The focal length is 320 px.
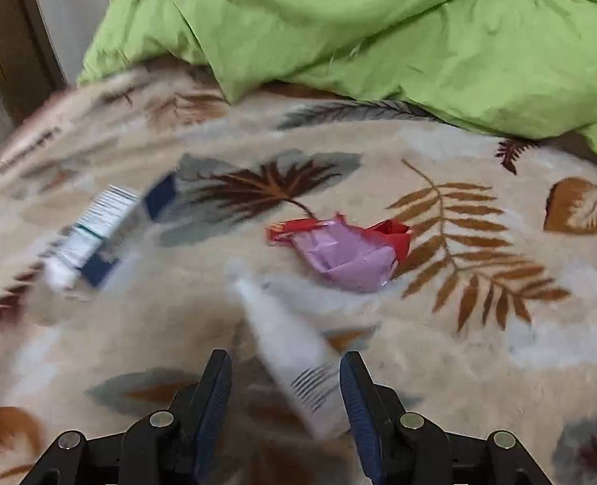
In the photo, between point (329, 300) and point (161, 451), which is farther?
point (329, 300)

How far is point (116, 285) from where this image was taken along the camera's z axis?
19.6 cm

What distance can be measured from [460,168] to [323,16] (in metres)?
0.22

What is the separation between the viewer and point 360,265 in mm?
161

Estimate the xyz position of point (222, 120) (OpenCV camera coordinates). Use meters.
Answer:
(-0.081, -0.136, 0.327)

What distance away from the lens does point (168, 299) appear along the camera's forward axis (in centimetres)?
18.8

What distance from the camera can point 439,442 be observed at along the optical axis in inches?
2.48

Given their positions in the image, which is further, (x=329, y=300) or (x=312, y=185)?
(x=312, y=185)

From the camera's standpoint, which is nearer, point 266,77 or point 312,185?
point 312,185

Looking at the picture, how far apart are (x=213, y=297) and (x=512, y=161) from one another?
1.051ft

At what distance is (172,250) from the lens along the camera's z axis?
0.700ft

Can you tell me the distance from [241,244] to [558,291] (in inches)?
9.19

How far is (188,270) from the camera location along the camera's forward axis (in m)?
0.20

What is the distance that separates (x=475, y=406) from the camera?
0.440 feet

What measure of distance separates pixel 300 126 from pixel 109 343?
0.26 m

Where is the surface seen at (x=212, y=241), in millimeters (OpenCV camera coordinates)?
(-59, -1, 217)

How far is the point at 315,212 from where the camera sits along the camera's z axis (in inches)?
9.14
